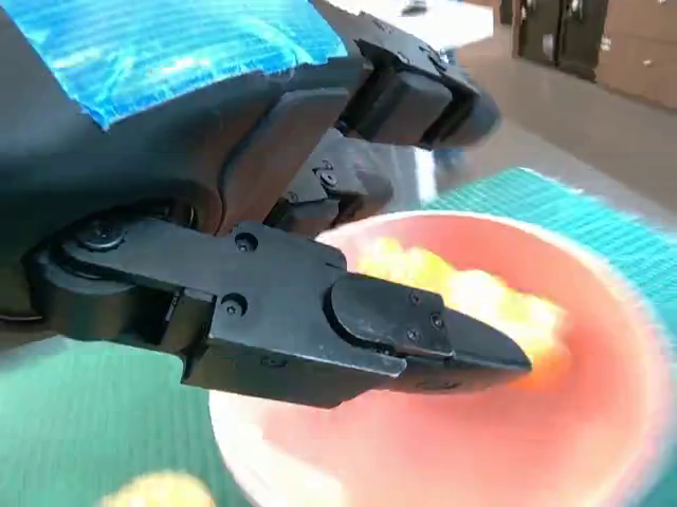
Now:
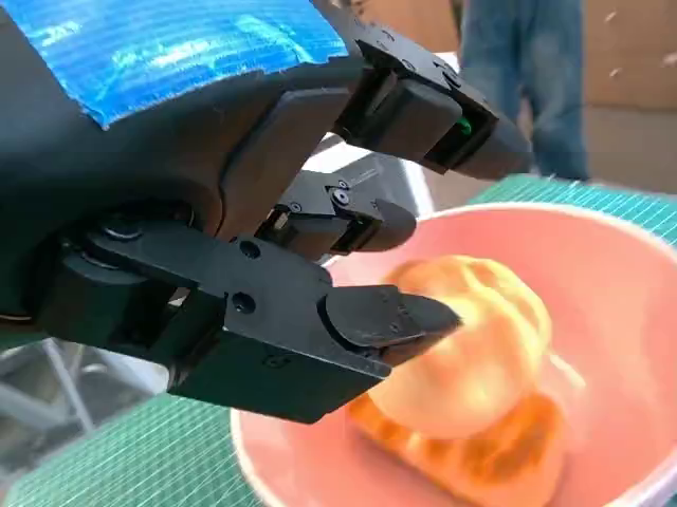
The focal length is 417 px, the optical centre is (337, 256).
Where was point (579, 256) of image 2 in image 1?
[554, 281]
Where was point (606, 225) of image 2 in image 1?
[586, 263]
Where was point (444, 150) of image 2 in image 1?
moved
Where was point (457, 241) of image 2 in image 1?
[447, 240]
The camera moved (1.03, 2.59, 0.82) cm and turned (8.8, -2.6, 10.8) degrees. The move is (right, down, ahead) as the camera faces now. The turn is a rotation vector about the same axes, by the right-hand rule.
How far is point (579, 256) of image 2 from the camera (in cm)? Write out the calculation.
Match in image 1: (554, 281)
Lens distortion: small
With the camera's turn undone = (554, 281) rotated by (-8.8, 2.6, -10.8) degrees = (589, 302)
Shift in y = 302 - 256 = 46 px
Pixels from centre = 302 - 256 = 46 px
Depth = (focal length × move down - pixels from centre × move ahead) / shift = (417 × 2.59 - 46 × 0.82) / 46 = (1080.03 - 37.72) / 46 = 1042.31 / 46 = 22.7 cm
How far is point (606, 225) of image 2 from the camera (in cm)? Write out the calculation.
Match in image 1: (586, 263)
Lens distortion: small
With the camera's turn undone = (586, 263) rotated by (-8.8, 2.6, -10.8) degrees = (617, 278)
Shift in y = 278 - 225 = 53 px
Pixels from centre = 278 - 256 = 22 px
Depth = (focal length × move down - pixels from centre × move ahead) / shift = (417 × 2.59 - 22 × 0.82) / 53 = (1080.03 - 18.04) / 53 = 1061.99 / 53 = 20.0 cm
